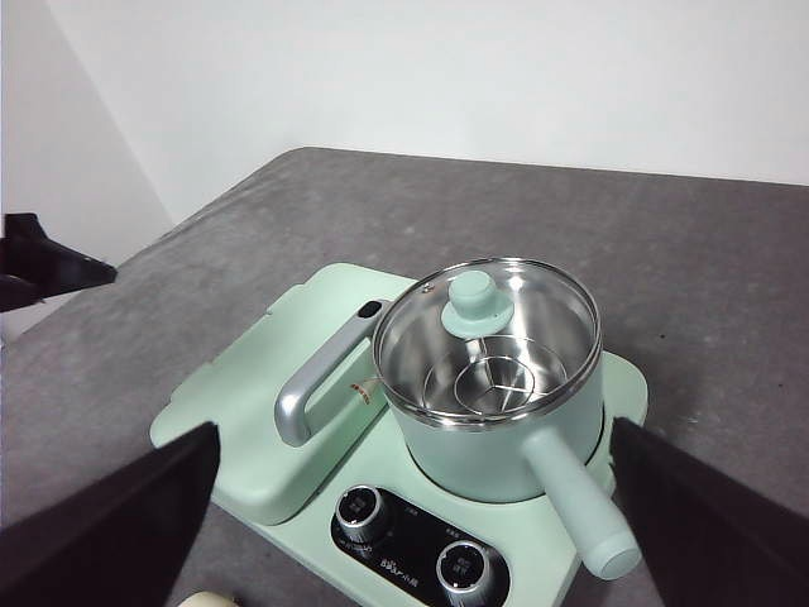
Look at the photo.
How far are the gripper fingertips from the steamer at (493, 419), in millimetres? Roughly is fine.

I estimate 221 mm.

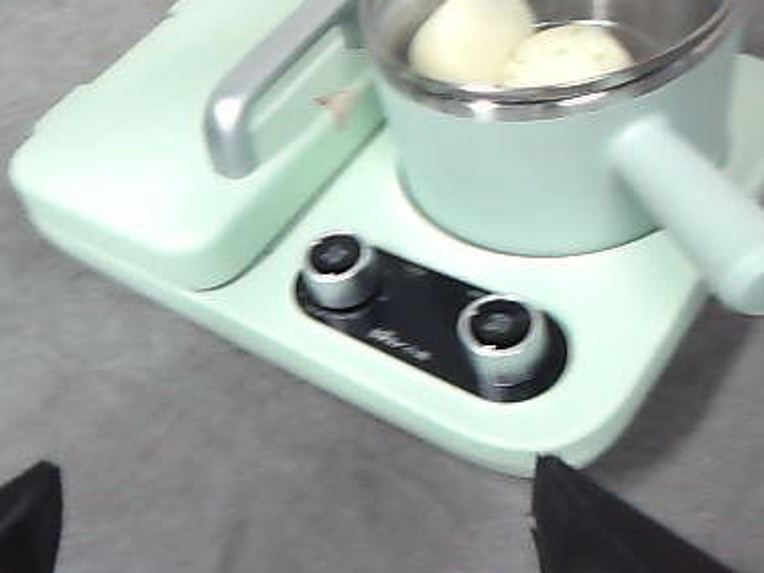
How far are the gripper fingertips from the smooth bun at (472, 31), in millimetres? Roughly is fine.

I estimate 342 mm.

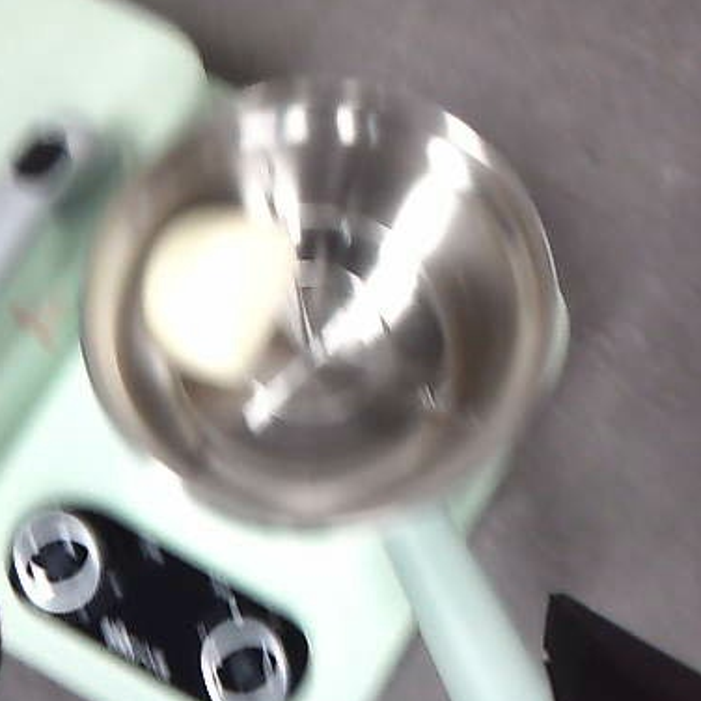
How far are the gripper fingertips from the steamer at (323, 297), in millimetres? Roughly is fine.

I estimate 205 mm.

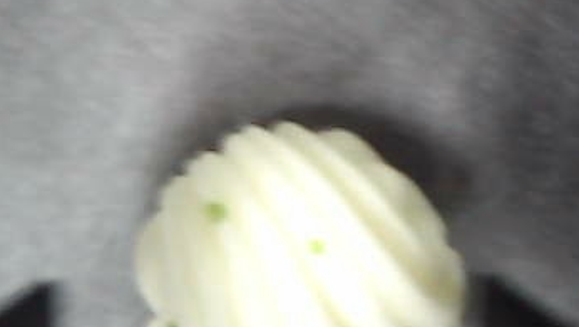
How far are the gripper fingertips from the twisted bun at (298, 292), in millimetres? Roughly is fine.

I estimate 11 mm.

